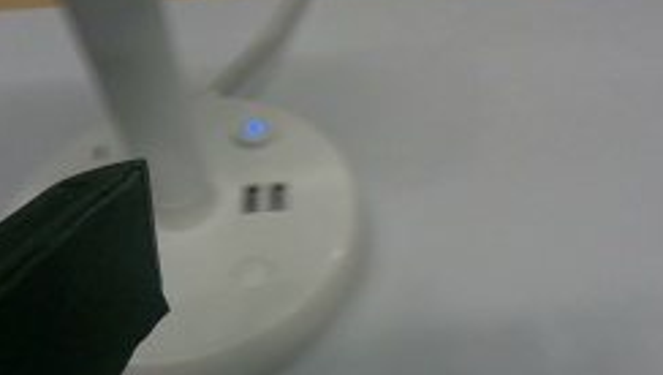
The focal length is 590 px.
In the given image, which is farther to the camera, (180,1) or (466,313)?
(180,1)

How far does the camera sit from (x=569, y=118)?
26.6cm

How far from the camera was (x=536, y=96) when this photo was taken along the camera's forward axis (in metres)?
0.278

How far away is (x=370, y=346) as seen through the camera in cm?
19.4

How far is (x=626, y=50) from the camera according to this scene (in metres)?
0.301

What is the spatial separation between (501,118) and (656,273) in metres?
0.096

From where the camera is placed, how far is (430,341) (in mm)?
195

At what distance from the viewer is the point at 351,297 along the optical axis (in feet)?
0.678

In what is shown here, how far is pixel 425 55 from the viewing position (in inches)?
11.84

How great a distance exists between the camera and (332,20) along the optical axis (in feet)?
1.064

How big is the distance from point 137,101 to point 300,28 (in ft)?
0.586

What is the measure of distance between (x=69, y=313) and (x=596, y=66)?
0.942 feet

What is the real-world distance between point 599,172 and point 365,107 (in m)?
0.108

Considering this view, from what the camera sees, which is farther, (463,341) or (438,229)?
(438,229)

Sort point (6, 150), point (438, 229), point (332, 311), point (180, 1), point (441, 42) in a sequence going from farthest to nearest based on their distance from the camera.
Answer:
1. point (180, 1)
2. point (441, 42)
3. point (6, 150)
4. point (438, 229)
5. point (332, 311)

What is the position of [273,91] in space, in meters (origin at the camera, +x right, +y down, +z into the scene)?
(-0.027, -0.046, 0.283)

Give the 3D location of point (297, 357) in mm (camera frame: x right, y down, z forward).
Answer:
(-10, 54, 193)

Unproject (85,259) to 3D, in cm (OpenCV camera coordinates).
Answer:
(-3.0, 0.9, 7.6)

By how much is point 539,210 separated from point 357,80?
0.364 ft

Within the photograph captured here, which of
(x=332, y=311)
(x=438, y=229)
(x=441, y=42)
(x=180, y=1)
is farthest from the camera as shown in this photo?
(x=180, y=1)

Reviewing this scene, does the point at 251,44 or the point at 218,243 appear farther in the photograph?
the point at 251,44

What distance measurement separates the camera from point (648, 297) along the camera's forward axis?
20.2cm

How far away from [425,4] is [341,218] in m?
0.189
